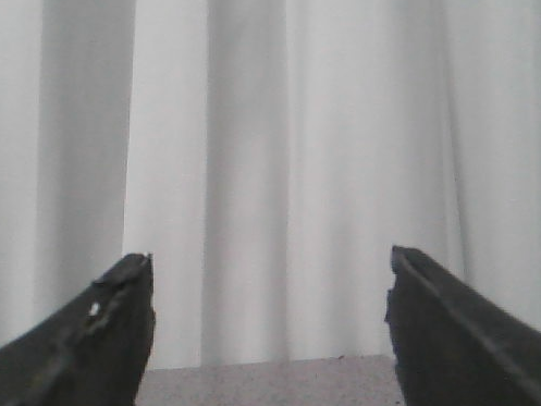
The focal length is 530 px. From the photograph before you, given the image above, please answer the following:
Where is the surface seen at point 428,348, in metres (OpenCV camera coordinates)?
(0.027, 0.025, 0.094)

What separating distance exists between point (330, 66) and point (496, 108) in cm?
19.5

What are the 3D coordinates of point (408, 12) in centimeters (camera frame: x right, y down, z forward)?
(15.1, -20.8, 57.4)

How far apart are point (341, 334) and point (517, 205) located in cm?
24.8

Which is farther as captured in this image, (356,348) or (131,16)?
(356,348)

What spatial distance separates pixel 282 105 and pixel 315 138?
5.6 centimetres

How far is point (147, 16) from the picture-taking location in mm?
565

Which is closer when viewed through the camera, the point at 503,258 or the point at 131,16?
the point at 131,16

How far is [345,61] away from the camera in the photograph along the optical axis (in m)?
0.579

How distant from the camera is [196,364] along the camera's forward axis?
611mm

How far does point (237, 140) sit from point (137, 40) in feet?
0.503

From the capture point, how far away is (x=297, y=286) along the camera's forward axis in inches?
24.55

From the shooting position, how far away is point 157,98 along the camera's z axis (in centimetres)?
57.2

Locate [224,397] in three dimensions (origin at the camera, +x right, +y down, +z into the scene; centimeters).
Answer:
(-4.4, 18.8, 54.0)

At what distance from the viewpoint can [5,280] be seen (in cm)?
59.0

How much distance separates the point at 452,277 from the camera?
0.101 metres

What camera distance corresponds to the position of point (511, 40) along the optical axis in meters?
0.587

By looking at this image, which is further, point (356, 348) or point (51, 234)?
point (356, 348)

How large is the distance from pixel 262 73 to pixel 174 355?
32.9 cm

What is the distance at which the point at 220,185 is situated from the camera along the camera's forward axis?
23.57 inches

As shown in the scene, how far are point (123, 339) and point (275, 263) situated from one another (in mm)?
532
